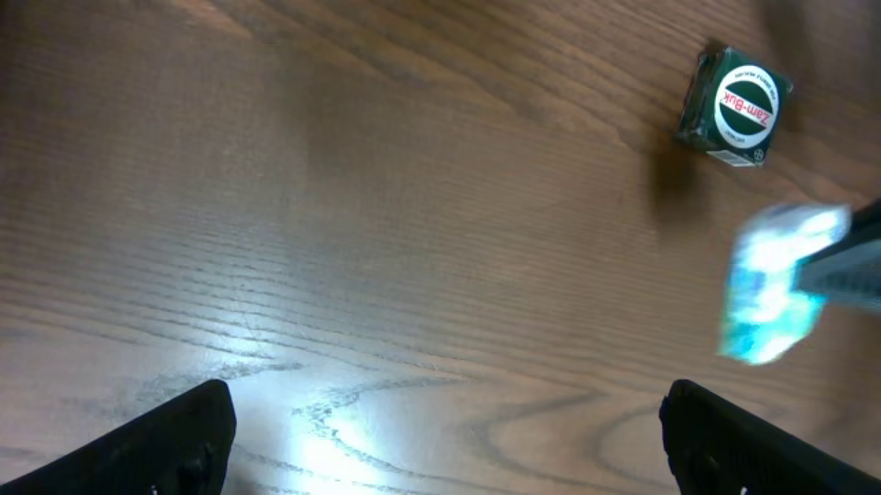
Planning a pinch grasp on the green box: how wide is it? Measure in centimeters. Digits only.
6.8
